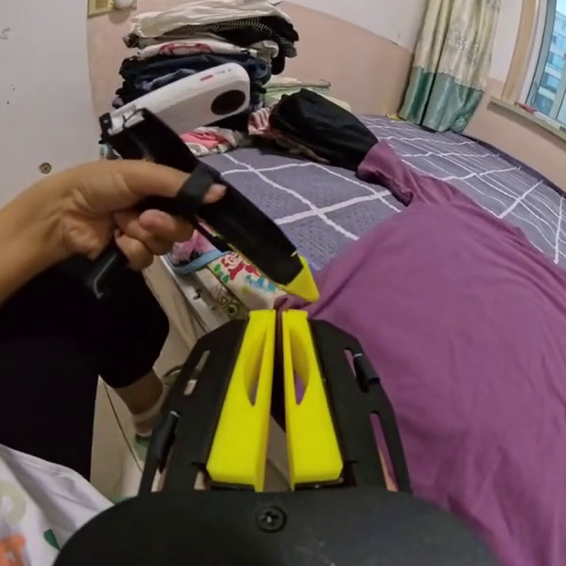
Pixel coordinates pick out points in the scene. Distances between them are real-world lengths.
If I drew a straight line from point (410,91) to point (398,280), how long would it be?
They're about 192.6cm apart.
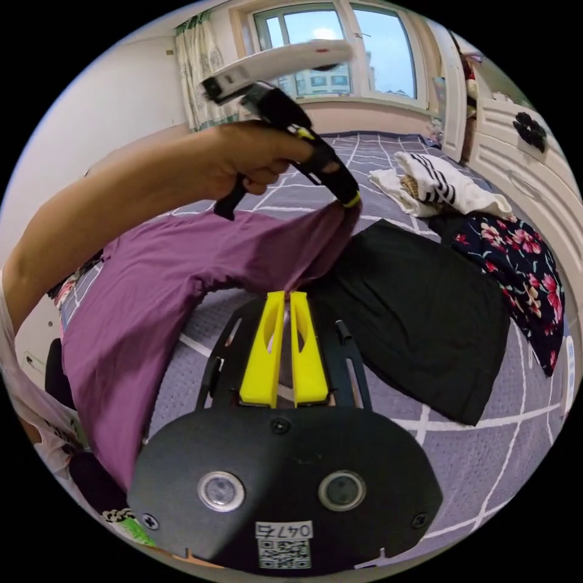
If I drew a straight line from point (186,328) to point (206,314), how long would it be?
They're about 3.7cm apart.
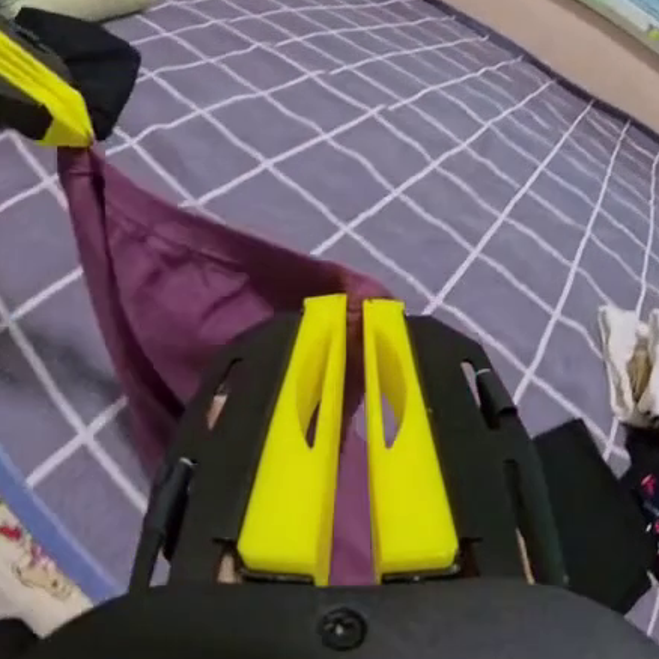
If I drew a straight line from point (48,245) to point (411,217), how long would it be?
They're about 58.4cm apart.
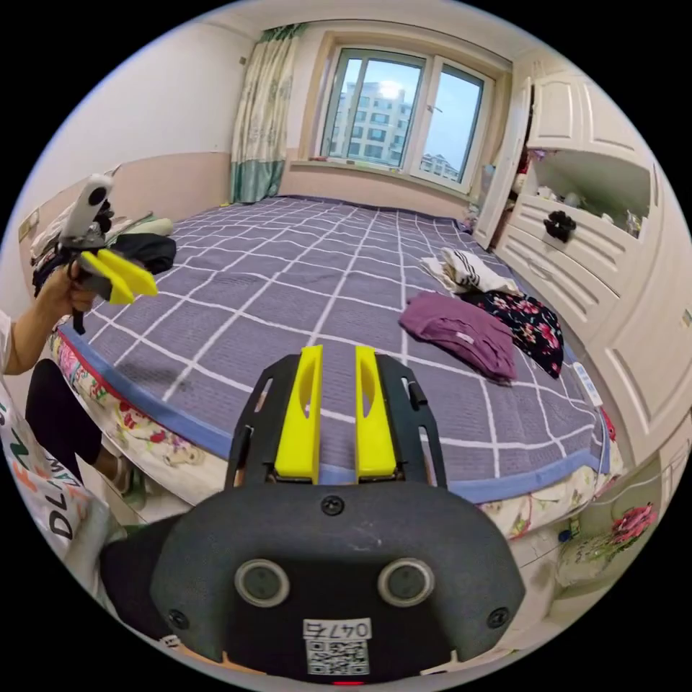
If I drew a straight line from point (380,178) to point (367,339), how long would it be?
They're about 182.5cm apart.
